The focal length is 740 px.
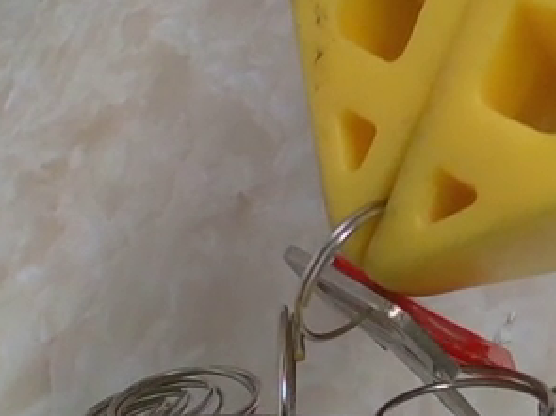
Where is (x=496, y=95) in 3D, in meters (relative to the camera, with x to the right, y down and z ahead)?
(0.021, -0.011, 0.071)

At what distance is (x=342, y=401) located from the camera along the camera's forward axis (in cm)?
32.5

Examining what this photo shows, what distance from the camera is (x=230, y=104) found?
1.432 ft

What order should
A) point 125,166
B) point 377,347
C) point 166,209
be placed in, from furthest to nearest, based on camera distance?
point 125,166
point 166,209
point 377,347

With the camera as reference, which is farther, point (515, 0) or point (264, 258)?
point (264, 258)

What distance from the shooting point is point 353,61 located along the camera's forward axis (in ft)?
0.258

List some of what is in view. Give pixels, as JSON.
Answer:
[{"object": "red key", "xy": [453, 334]}]

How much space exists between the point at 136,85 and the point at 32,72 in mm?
100

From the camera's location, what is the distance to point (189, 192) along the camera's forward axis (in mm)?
417

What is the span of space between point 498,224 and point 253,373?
29.1cm

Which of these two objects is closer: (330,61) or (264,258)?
(330,61)

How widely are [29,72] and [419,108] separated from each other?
50.1cm

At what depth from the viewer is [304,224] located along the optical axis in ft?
1.236

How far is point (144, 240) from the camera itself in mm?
413

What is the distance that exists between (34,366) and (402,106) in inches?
14.56

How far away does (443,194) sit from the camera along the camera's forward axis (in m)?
0.075

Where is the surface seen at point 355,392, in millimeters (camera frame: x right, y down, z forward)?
(34, 81, 325)

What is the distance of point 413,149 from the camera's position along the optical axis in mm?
75
